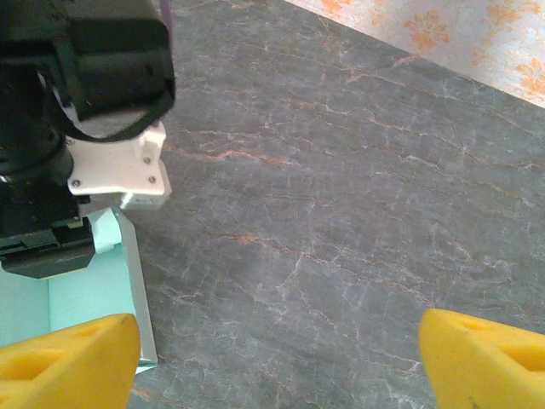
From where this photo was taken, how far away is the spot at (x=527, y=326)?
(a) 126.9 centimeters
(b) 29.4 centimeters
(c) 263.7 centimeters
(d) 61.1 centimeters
b
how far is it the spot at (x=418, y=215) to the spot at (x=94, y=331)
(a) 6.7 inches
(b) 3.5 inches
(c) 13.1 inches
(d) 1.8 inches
c
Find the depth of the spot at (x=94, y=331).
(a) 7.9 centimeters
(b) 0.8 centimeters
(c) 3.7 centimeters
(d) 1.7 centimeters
a
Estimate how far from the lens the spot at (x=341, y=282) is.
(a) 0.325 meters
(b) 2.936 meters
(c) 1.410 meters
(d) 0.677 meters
a
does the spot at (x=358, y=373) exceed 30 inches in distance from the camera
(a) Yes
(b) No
b
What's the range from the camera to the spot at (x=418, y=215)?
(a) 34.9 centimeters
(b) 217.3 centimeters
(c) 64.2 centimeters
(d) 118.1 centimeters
a
